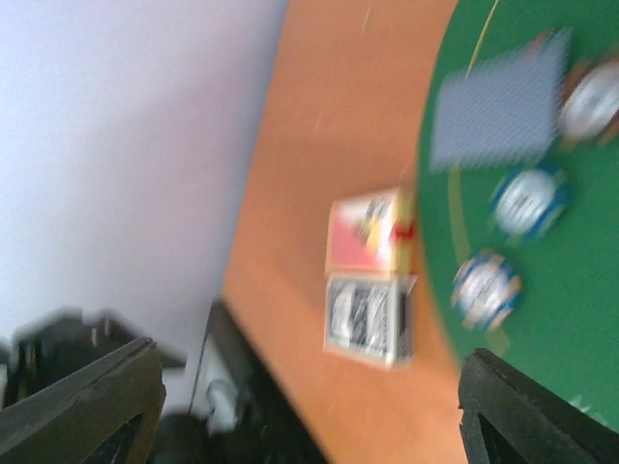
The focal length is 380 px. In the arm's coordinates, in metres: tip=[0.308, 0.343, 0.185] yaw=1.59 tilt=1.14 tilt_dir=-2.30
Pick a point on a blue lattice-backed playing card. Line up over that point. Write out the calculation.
Blue lattice-backed playing card: pixel (495, 115)
Where the gripper would land: (614, 344)
Offset right in the image ≈ -0.039 m
Offset up in the image ≈ 0.137 m
Image right, in the arm's axes = (cos(yaw), sin(yaw)) = (cos(1.59), sin(1.59)) = (-0.019, 1.000)
Image up, in the arm's axes = (-sin(yaw), cos(yaw)) = (-1.000, -0.019)
Move = offset right × image right + offset up × image up = -0.039 × (-0.019, 1.000) + 0.137 × (-1.000, -0.019) = (-0.136, -0.042) m
Goal = tip + move = (0.308, 0.343) + (-0.136, -0.042) = (0.172, 0.301) m
Length of the move = √((-0.136)² + (-0.042)²) = 0.142 m
Lined up before the move (within 0.02 m)? 0.142 ≥ 0.02, so no
